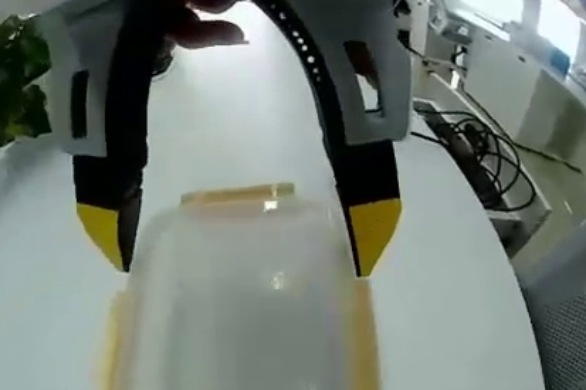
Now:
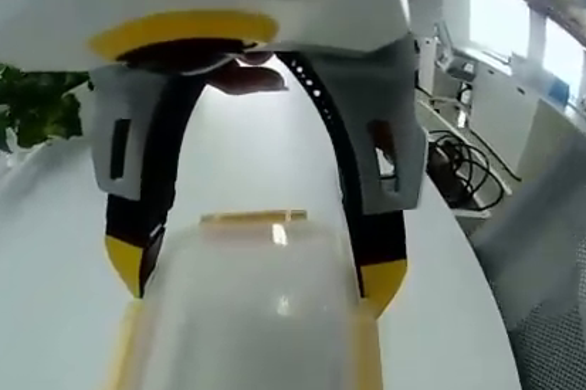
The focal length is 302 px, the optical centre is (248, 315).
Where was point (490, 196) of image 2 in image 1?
[521, 197]
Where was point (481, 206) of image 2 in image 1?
[510, 207]
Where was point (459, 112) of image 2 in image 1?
[452, 74]
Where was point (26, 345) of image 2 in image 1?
out of view
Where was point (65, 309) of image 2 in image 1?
[60, 383]
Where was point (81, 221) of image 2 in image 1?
[59, 254]
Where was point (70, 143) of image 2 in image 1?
[39, 141]
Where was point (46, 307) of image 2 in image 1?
[36, 376]
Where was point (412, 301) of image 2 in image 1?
[464, 370]
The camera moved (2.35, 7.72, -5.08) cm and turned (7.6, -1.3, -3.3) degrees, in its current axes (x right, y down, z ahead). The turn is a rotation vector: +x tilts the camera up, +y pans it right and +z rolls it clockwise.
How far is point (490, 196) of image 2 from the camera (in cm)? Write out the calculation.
In image 1: (521, 197)
Lens distortion: too large to triangulate
Depth ≈ 34.2 cm
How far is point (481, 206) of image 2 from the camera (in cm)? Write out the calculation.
In image 1: (510, 207)
Lens distortion: too large to triangulate
Depth ≈ 35.5 cm
